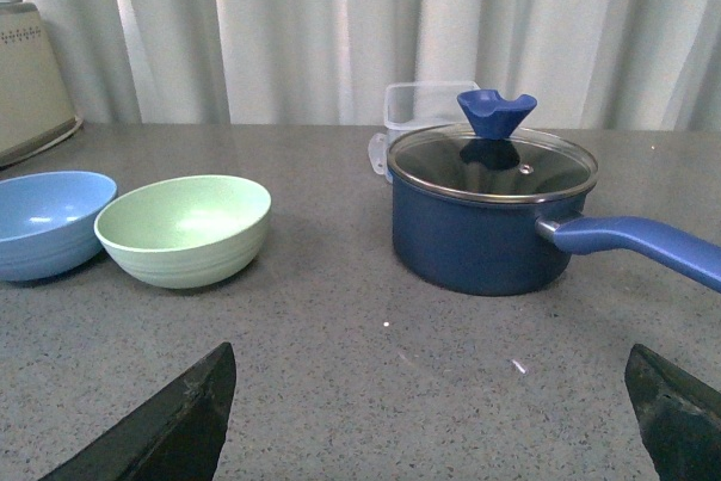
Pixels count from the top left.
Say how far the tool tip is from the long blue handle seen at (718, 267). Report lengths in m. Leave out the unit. 0.216
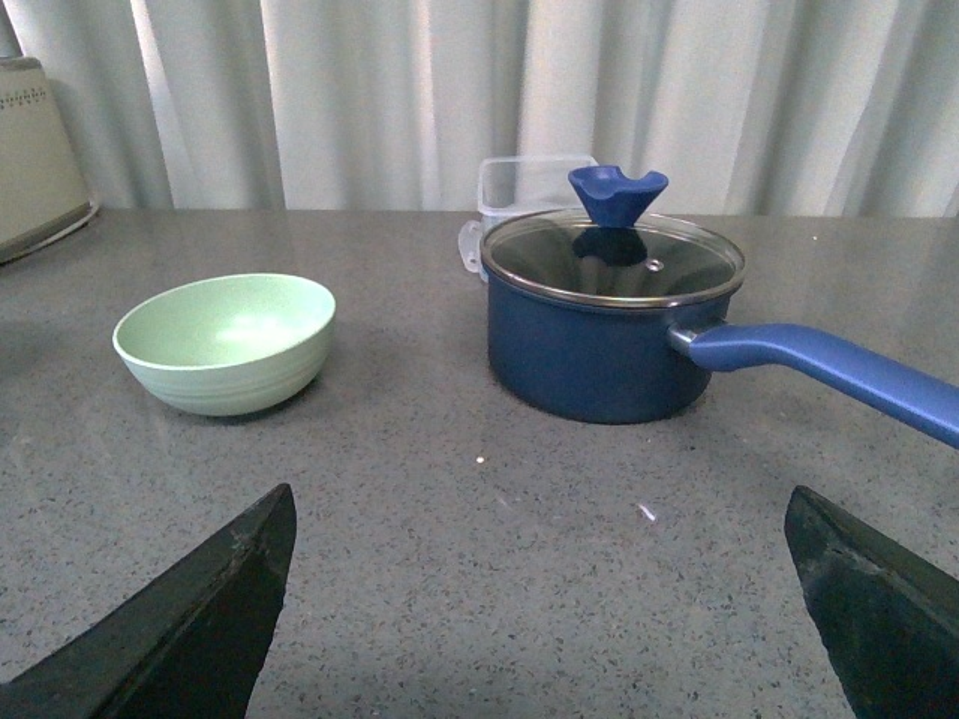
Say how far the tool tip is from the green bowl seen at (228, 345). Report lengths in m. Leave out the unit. 0.393
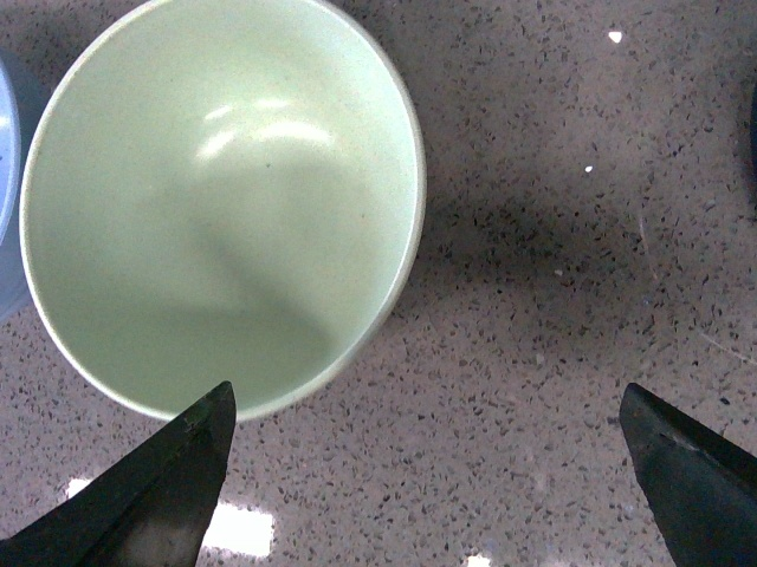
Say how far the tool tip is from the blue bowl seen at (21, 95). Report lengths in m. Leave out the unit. 0.173
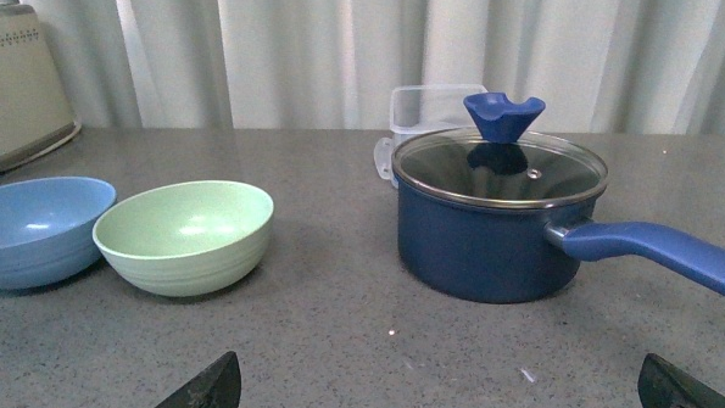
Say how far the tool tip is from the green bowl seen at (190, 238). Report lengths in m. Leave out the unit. 0.392
